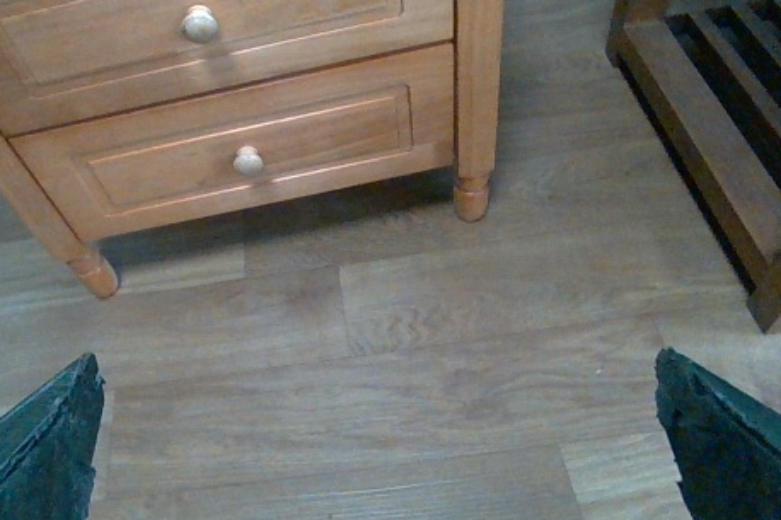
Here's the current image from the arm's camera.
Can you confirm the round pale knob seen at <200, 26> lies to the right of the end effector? No
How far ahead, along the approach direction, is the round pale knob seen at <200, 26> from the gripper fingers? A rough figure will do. 0.40m
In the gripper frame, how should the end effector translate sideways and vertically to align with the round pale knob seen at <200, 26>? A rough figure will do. Left by 0.09m; down by 0.05m
